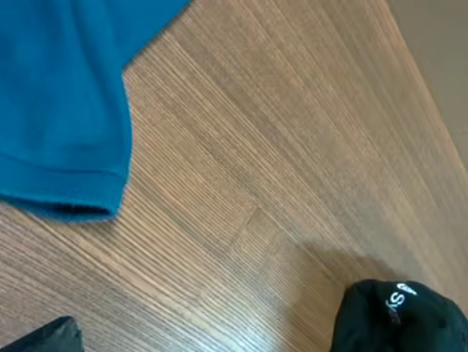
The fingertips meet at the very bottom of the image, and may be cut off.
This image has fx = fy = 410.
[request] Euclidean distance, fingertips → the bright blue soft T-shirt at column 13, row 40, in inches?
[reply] About 7 inches.
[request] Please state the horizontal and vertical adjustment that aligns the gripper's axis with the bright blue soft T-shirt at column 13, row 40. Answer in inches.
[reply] 5 inches to the left; 2 inches up.
